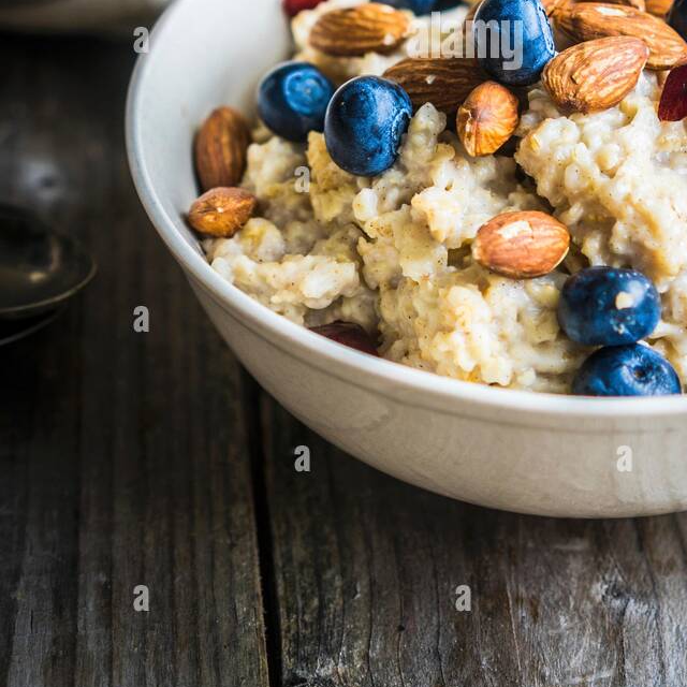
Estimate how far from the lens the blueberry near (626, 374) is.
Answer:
Somewhere near 30.7 centimeters.
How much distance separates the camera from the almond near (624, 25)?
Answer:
Around 33.3 centimeters.
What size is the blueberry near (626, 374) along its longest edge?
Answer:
Around 1.5 centimeters long.
